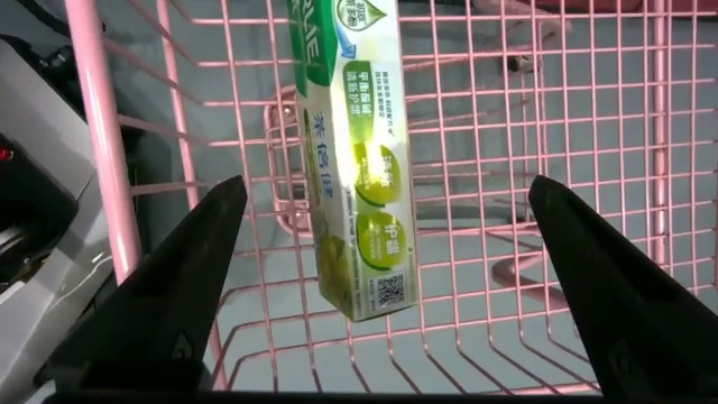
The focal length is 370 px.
### Tell me the distance from the camera to the spot at pixel column 387, row 84.
About 180 mm

### I need to know which is nearer the camera, the spot at pixel column 377, row 312 or the spot at pixel column 570, row 333.
The spot at pixel column 377, row 312

### Determine whether the spot at pixel column 371, row 82 is positioned at a distance of less than 300 mm from the camera. Return a boolean.
True

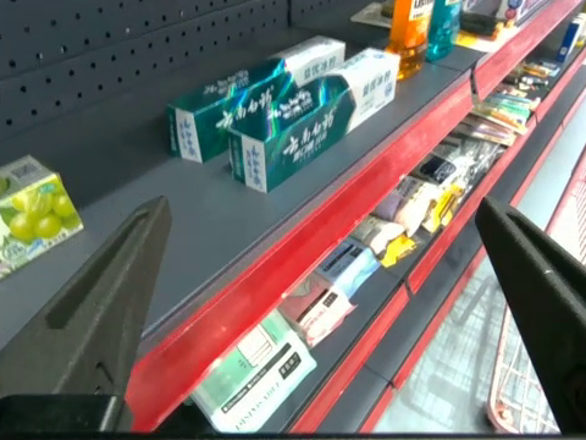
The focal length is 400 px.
### Tell me the distance from the camera to the spot at pixel column 184, row 389.
About 244 mm

### I need to know which is nearer the camera, the spot at pixel column 369, row 347 or the spot at pixel column 61, row 225.
The spot at pixel column 61, row 225

### Determine whether the spot at pixel column 574, row 106 is positioned at a distance of less than 3000 mm from the camera. Return a boolean.
True

